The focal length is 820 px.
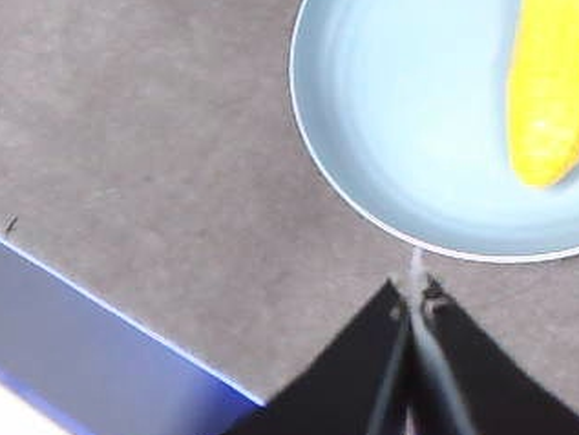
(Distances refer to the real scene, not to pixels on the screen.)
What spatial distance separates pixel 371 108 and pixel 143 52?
134mm

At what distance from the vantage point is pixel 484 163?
342 millimetres

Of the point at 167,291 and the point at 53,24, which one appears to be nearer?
the point at 167,291

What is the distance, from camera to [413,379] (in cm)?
11.6

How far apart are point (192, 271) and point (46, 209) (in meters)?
0.088

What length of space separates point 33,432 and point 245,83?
18.2 centimetres

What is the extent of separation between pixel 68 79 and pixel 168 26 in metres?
0.059

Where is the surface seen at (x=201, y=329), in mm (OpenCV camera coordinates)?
(-37, 48, 373)

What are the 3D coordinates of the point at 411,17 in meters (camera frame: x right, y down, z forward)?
(0.057, -0.094, 0.377)

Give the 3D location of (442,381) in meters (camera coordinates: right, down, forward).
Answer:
(0.018, 0.019, 0.096)

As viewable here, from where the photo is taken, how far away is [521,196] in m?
0.332

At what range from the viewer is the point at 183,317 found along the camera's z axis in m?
0.378

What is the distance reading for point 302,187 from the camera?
1.235 ft

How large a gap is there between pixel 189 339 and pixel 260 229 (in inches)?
2.18

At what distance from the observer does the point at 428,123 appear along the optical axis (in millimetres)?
358

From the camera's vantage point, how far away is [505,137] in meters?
0.343

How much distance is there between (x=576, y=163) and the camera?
0.327 m

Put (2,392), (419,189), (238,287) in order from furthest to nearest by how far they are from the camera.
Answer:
1. (2,392)
2. (238,287)
3. (419,189)

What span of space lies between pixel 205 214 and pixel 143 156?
4.9 centimetres

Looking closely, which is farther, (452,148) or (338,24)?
(338,24)

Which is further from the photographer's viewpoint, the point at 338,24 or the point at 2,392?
the point at 2,392

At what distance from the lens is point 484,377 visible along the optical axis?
0.313ft

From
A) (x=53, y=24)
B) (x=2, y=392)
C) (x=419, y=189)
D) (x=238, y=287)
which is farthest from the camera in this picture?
(x=53, y=24)
